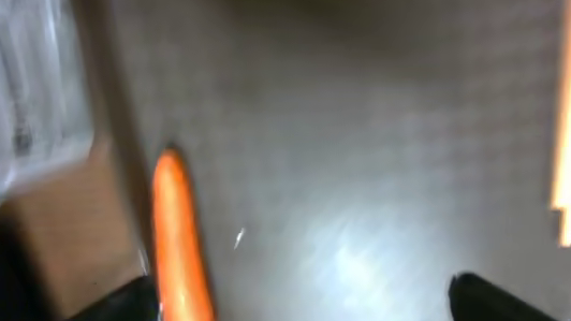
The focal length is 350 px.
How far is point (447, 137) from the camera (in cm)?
20.7
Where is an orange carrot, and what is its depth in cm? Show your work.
Position in the image: (185, 293)
Edge pixels: (156, 262), (200, 254)
Apparent size = sqrt((200 - 156)**2 + (262 - 254)**2) = 45 px
True size ~ 2.7 cm
Depth = focal length * true size / apparent size = 350 * 2.7 / 45 = 21.0 cm
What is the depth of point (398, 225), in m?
0.221
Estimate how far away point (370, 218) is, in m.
0.220
